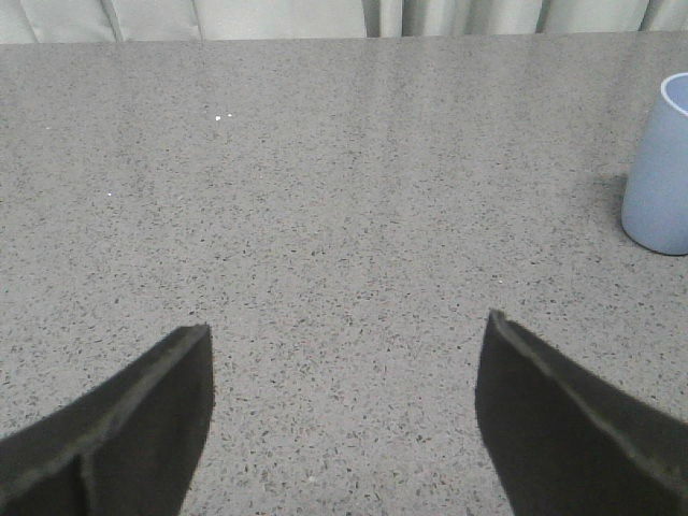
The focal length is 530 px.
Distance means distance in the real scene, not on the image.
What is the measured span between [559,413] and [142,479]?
0.064 m

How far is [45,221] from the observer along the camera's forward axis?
0.385 meters

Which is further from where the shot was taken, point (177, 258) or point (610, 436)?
point (177, 258)

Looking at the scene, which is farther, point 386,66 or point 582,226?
point 386,66

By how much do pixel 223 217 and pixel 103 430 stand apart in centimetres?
33.0

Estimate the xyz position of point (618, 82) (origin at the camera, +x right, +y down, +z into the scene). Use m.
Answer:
(0.295, -0.163, 0.573)

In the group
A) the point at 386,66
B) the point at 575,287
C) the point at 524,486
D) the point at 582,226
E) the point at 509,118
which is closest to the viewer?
the point at 524,486

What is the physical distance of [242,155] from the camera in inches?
17.89

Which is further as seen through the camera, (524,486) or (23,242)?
(23,242)

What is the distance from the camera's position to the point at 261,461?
0.847 ft

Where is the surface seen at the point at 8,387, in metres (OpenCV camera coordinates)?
(-0.181, 0.083, 0.286)

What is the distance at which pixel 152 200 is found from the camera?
1.333 ft

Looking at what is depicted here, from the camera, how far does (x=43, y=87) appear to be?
53.4cm

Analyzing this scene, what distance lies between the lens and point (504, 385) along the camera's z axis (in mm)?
99

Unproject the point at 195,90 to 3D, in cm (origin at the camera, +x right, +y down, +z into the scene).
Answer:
(-15.2, -14.5, 53.7)

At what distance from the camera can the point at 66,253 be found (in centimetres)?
36.2

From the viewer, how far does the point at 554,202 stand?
415 mm

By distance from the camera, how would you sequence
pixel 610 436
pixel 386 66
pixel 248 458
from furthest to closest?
pixel 386 66 > pixel 248 458 > pixel 610 436

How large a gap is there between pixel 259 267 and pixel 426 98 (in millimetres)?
280

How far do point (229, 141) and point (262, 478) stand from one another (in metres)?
0.301

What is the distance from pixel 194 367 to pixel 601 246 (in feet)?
1.149

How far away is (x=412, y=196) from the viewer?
418 millimetres

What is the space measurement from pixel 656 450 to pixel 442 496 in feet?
0.673
